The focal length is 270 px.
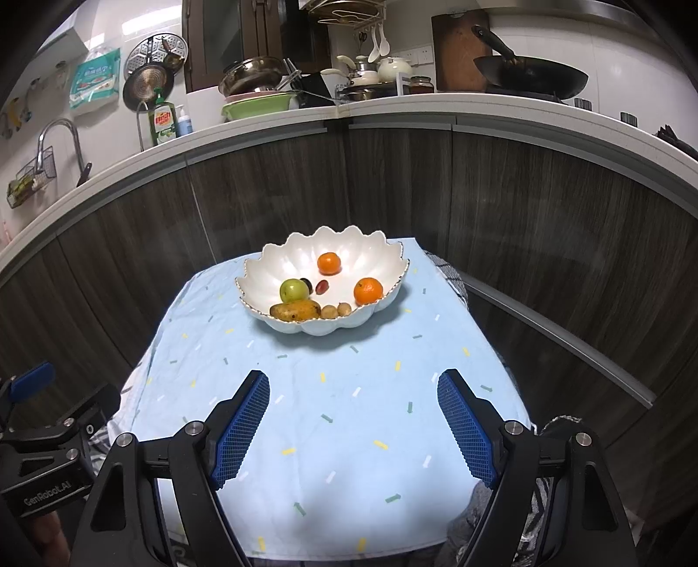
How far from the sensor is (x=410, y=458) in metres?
0.231

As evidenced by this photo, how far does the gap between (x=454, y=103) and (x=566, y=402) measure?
648 millimetres

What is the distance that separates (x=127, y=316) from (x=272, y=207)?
50.8 centimetres

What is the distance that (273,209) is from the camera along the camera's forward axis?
2.242 feet

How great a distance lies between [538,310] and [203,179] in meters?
0.790

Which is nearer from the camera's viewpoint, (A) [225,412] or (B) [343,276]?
(A) [225,412]

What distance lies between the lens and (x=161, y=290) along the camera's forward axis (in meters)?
0.578

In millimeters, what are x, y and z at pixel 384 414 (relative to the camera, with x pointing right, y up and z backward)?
(34, -127, -279)

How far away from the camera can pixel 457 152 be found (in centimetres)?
43.3

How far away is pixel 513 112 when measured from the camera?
287 mm

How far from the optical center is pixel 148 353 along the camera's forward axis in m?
0.368

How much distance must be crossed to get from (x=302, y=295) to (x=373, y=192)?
16.64 inches

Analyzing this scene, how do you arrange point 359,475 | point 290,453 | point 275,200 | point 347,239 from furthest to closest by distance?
point 275,200 > point 347,239 > point 290,453 > point 359,475

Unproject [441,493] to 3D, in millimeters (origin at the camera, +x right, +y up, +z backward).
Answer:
(83, -181, -194)

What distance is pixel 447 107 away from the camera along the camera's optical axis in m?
0.375

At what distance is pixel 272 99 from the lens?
723 mm

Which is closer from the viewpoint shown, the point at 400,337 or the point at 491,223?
the point at 400,337
